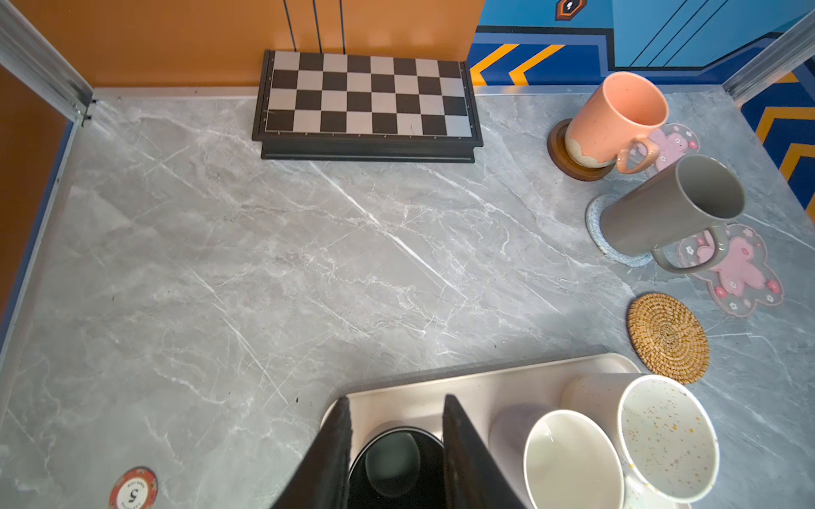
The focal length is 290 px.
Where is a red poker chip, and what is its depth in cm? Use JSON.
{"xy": [134, 492], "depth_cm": 27.3}
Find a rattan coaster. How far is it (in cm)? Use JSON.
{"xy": [669, 338], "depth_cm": 37.1}
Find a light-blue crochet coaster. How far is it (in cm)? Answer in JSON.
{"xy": [604, 200], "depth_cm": 43.5}
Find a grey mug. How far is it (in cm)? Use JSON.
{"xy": [686, 214], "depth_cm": 31.1}
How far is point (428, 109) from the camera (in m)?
0.421
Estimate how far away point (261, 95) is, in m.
0.401
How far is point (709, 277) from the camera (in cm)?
41.1
